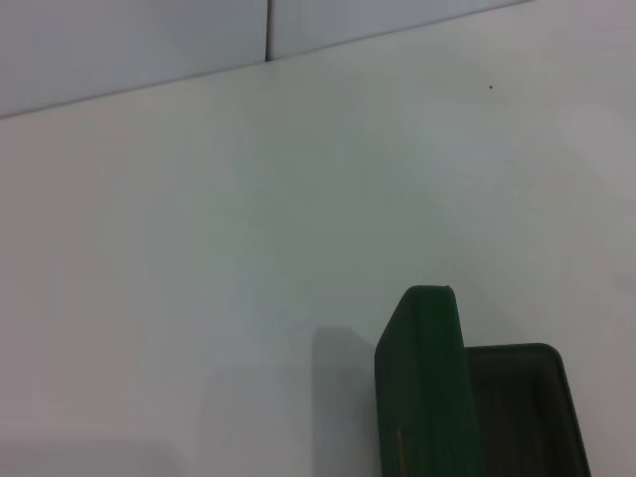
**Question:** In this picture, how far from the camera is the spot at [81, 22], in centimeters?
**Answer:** 32.3 cm

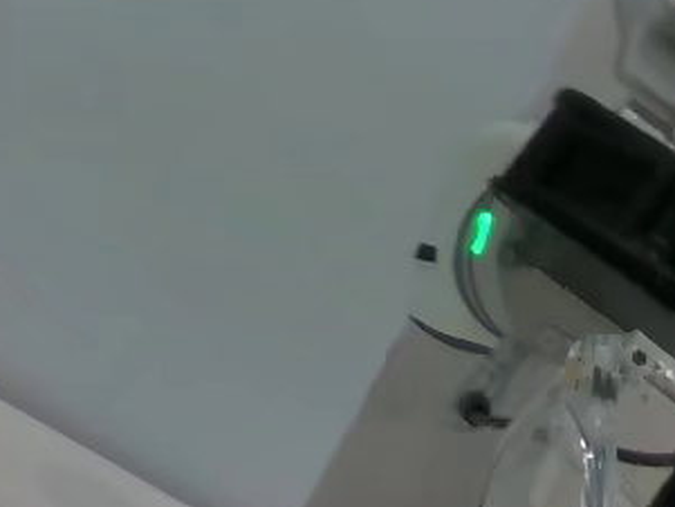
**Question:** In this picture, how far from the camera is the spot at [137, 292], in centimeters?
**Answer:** 84.0 cm

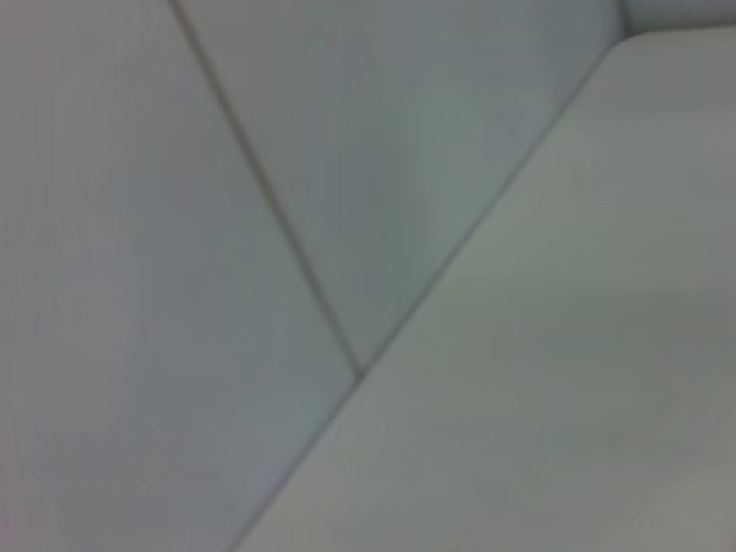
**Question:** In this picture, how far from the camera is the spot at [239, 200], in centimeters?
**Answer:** 49.3 cm

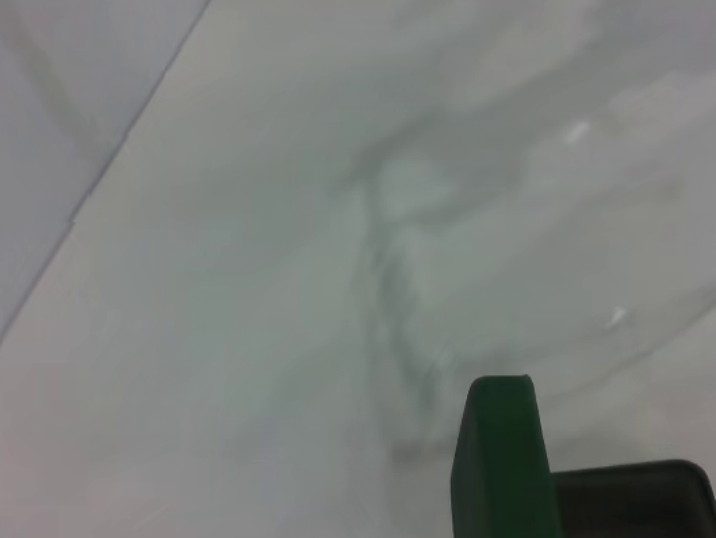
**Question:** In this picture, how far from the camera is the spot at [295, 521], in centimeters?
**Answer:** 34.1 cm

